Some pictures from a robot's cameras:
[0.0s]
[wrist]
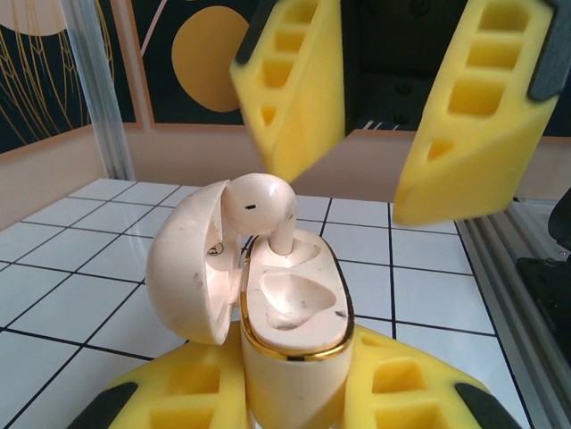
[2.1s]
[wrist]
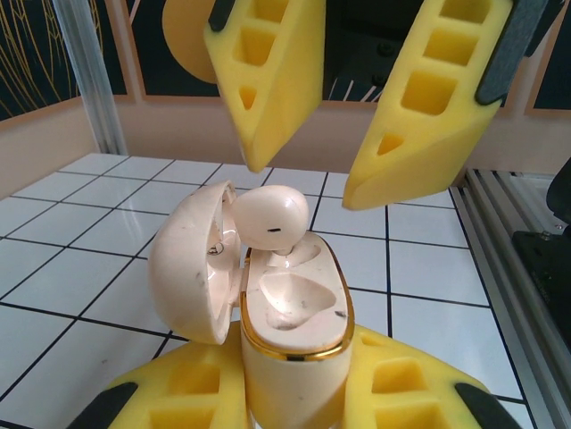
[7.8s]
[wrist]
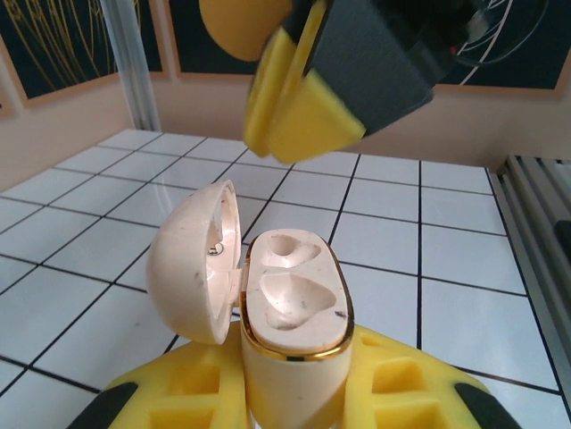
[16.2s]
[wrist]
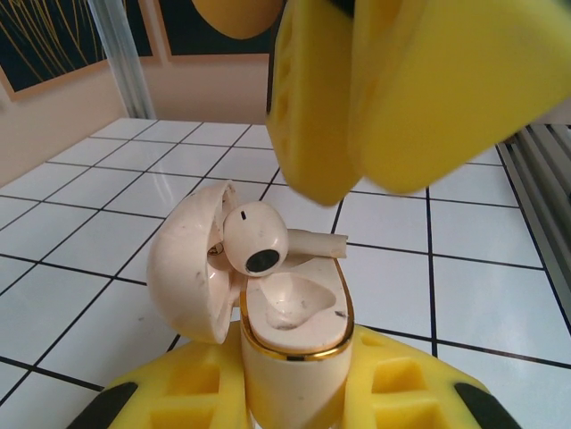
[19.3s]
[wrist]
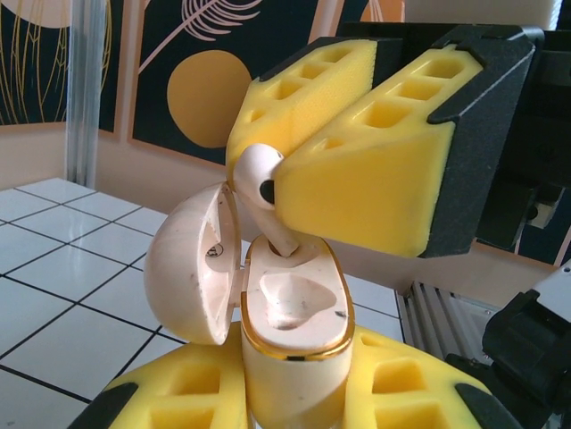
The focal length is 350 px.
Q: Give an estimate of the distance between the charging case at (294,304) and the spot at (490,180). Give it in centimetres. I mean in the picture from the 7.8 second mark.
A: 55.1
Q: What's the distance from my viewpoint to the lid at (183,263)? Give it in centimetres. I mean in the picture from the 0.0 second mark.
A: 6.5
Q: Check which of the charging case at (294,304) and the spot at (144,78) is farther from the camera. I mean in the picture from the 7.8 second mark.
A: spot at (144,78)
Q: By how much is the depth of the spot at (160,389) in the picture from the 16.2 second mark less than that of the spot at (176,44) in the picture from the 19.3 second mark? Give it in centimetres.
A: 59.1
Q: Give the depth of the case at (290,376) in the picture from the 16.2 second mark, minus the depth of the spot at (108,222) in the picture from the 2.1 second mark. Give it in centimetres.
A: -44.0
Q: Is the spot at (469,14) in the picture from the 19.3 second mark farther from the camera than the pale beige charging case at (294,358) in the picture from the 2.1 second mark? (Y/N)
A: Y
